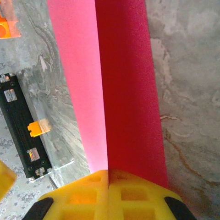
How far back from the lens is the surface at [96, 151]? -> 14.3 centimeters
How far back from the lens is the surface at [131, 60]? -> 7.1 centimeters
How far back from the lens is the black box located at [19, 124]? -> 47.0 centimeters
